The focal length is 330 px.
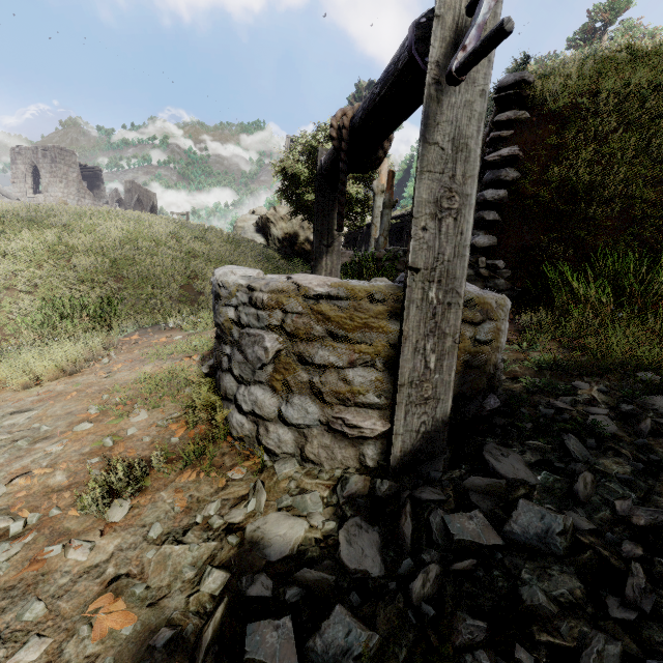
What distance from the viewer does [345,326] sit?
4.85 feet

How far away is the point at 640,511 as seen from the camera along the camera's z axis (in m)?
1.21

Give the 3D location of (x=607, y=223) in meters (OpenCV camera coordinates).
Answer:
(3.12, -1.23, 3.75)

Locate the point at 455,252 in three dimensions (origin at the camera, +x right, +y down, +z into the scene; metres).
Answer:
(0.53, -0.34, 1.43)

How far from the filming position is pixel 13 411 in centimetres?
272

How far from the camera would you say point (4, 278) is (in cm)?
697

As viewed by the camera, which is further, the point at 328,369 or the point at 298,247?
the point at 298,247

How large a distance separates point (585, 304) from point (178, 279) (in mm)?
7195

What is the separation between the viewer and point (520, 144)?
4.31 metres

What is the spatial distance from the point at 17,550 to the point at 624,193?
568 cm

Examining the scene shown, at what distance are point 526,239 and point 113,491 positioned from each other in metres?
4.88

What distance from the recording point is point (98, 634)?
98 cm

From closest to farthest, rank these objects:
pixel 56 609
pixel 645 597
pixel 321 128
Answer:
1. pixel 645 597
2. pixel 56 609
3. pixel 321 128

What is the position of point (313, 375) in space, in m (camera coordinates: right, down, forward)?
(-0.09, 0.21, 1.56)

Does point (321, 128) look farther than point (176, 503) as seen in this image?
Yes

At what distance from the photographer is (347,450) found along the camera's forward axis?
5.22ft

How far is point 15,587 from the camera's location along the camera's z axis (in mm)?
1185

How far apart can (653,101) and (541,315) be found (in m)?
2.90

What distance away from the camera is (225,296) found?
1.82 metres

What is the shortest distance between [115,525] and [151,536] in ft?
0.71

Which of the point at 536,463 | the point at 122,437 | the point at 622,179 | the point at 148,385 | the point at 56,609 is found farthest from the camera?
the point at 622,179

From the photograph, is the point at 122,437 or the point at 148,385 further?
the point at 148,385

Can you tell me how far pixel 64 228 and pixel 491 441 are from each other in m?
10.0
